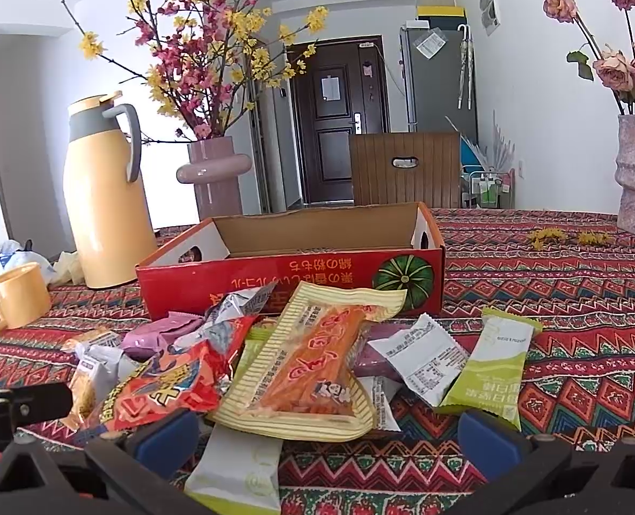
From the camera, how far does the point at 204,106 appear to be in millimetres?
671

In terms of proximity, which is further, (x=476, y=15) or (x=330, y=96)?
(x=330, y=96)

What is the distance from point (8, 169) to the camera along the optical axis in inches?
126.90

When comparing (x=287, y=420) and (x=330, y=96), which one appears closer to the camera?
(x=287, y=420)

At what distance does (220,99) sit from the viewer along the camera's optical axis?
2.196 ft

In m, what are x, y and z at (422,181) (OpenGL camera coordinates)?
(0.362, 0.274, -1.355)

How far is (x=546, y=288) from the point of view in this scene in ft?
1.35

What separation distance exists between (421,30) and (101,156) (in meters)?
3.05

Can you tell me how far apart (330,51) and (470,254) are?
185.31 inches

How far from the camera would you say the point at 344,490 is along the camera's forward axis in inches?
7.55

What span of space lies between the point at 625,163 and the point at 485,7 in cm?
205.1

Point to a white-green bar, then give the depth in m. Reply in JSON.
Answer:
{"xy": [240, 473], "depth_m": 0.192}

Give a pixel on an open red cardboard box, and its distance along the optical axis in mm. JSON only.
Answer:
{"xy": [297, 269], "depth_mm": 381}

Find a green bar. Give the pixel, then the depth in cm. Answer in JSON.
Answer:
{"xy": [493, 366], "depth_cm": 25.7}

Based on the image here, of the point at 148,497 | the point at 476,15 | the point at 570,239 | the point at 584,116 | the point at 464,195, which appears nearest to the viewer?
the point at 148,497

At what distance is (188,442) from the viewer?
0.357 feet

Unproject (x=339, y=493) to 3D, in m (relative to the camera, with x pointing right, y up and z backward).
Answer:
(0.012, -0.128, -0.191)

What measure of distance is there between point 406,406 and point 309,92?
16.251ft

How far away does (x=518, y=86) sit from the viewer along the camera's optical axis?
5.728 ft

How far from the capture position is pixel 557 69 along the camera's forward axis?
121.9 centimetres
